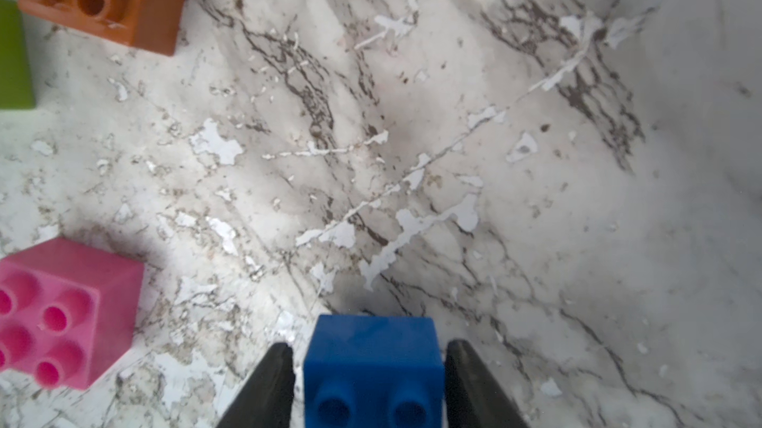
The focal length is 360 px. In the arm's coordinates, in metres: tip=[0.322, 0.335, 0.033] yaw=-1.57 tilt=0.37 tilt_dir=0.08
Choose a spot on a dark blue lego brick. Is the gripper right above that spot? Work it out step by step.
Dark blue lego brick: at (373, 360)
Spot straight below the gripper: (362, 366)
Offset right in the image ≈ 0.003 m
Offset up in the image ≈ 0.010 m
Image right, in the arm's axes = (cos(yaw), sin(yaw)) = (cos(-1.57), sin(-1.57)) = (0.001, -1.000)
Image up, in the arm's axes = (-sin(yaw), cos(yaw)) = (1.000, 0.001)
Move = offset right * image right + offset up * image up = 0.003 * (0.001, -1.000) + 0.010 * (1.000, 0.001) = (0.010, -0.003) m
Goal = tip + move = (0.322, 0.335) + (0.010, -0.003) = (0.332, 0.332) m
Length of the move = sqrt(0.010^2 + (-0.003)^2) = 0.010 m
Lined up (within 0.02 m)? 0.010 < 0.02, so yes
